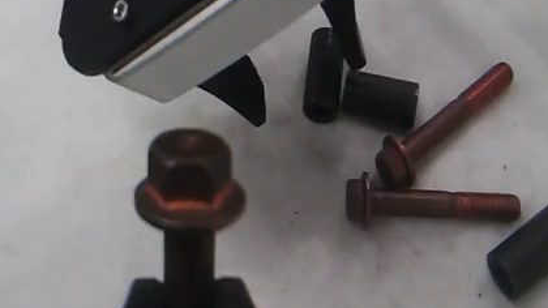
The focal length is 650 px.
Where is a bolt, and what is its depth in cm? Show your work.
Position in the image: (397, 158)
Opposite edges: (381, 177), (489, 69)
Span in the image = sqrt((489 - 381)^2 + (177 - 69)^2) = 153 px
Physical span ≈ 6.6 cm
Depth = focal length * physical span / span in the image = 650 * 6.6 / 153 = 28.0 cm
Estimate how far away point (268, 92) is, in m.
0.29
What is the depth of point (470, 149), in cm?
27.0
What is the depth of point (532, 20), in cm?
28.5
